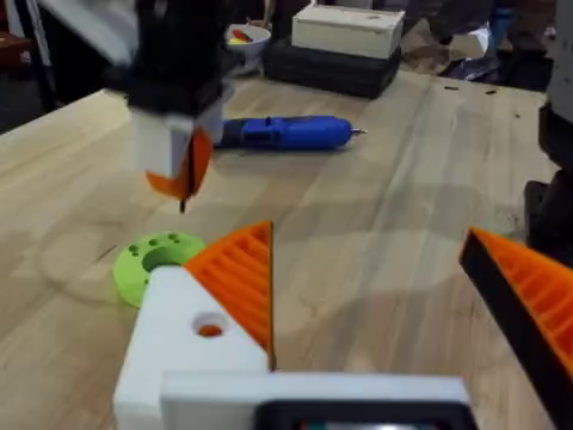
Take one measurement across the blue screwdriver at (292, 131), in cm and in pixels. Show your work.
Physical span ≈ 4.4 cm
Edges: (292, 117), (292, 149)
Span in pixels = 149 - 117 = 32 px
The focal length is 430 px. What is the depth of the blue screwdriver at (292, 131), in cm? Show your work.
Depth = focal length * physical span / span in pixels = 430 * 4.4 / 32 = 59.1 cm
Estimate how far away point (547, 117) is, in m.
0.410
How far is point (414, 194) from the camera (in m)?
0.535
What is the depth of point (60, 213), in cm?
48.3
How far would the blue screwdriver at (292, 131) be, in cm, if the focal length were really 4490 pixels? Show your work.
Depth = focal length * physical span / span in pixels = 4490 * 4.4 / 32 = 617.4 cm
